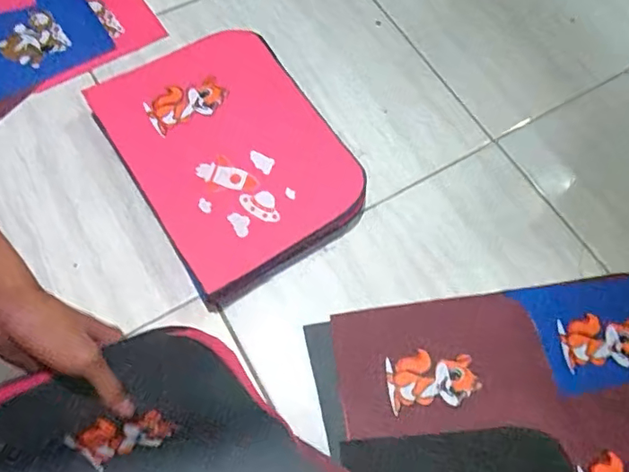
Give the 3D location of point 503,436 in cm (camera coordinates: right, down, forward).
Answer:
(18.8, 19.9, 52.2)

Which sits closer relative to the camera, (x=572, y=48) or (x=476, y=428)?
(x=476, y=428)

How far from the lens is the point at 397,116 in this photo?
700 millimetres

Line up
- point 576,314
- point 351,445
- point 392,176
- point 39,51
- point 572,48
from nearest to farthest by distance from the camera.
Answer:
point 351,445 → point 576,314 → point 392,176 → point 39,51 → point 572,48

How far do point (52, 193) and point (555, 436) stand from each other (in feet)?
2.037

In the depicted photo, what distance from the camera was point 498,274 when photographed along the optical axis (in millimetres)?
597

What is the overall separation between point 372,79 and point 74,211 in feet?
1.407

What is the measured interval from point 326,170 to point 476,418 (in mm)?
308

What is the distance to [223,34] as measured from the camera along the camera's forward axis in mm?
743

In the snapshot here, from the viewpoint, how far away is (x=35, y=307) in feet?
1.354

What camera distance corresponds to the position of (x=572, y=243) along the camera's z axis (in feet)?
2.089

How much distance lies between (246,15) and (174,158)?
1.022 feet

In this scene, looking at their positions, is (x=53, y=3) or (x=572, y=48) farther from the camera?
(x=572, y=48)

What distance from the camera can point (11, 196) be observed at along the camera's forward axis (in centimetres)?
62.9

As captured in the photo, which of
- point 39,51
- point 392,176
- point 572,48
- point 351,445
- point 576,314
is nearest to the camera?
point 351,445

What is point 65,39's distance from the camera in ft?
2.465

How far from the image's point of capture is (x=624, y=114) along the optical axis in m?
0.736

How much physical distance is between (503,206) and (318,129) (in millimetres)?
244

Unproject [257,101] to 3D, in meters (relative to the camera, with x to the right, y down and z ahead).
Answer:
(-0.071, -0.169, 0.661)

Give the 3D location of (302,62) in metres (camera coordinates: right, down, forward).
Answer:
(-0.017, -0.250, 0.757)

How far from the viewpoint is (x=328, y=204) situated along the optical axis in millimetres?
577

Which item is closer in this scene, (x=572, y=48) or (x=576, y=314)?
(x=576, y=314)

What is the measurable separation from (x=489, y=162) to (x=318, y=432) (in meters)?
0.389
